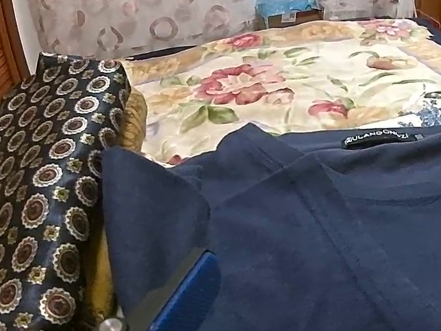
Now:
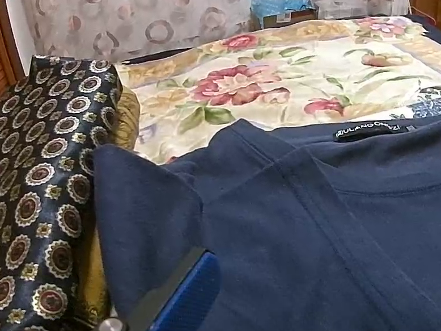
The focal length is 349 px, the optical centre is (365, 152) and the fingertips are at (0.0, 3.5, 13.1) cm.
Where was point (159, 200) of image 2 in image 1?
[166, 204]
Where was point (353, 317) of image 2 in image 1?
[359, 324]
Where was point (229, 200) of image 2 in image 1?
[235, 205]
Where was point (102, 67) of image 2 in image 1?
[111, 67]
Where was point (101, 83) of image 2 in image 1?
[110, 84]
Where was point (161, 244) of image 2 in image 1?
[169, 248]
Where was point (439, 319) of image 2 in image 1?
out of view
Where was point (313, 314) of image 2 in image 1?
[318, 321]
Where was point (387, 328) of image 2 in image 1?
out of view
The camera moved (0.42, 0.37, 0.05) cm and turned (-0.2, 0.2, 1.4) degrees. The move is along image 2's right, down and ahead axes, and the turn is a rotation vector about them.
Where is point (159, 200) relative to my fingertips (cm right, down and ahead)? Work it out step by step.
Match in image 1: (166, 204)
Lens distortion: too large to triangulate
Estimated depth ≈ 15.3 cm
Right of the camera ≈ -10.4 cm
Down from the camera ≈ 2.5 cm
Offset = (right, down, depth) - fingertips = (-10.4, 2.5, 15.3) - (0.0, 3.5, 13.1) = (-10.4, -1.0, 2.2) cm
Between the fingers? no
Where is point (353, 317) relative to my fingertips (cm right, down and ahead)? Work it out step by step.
Match in image 1: (359, 324)
Lens distortion: too large to triangulate
Estimated depth ≈ 14.2 cm
Right of the camera ≈ -0.5 cm
Down from the camera ≈ 7.3 cm
Offset = (right, down, depth) - fingertips = (-0.5, 7.3, 14.2) - (0.0, 3.5, 13.1) = (-0.5, 3.8, 1.1) cm
Between the fingers? no
